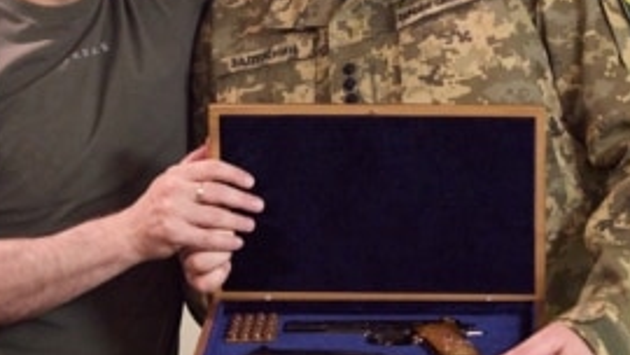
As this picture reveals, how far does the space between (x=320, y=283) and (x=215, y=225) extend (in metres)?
0.19

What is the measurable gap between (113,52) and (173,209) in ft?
1.16

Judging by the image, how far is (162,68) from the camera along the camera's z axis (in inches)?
95.0

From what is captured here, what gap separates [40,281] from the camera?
224 centimetres

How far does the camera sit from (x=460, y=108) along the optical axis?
213 centimetres

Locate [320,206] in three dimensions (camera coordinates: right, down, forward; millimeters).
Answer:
(7, 38, 2213)

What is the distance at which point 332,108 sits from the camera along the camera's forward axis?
215cm

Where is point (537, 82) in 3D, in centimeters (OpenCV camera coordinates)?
(30, -13, 229)

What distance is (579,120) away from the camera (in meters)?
2.28

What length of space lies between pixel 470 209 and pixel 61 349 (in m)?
0.61

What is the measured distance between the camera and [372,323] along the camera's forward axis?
2233 mm

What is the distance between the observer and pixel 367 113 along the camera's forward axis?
216cm

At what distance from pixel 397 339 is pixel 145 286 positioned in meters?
0.45

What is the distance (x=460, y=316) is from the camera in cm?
224

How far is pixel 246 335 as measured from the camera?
2.15 meters

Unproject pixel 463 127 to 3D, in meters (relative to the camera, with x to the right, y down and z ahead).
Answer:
(0.19, -0.06, 2.15)

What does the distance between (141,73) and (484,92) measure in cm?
49

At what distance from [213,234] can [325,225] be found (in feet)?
0.53
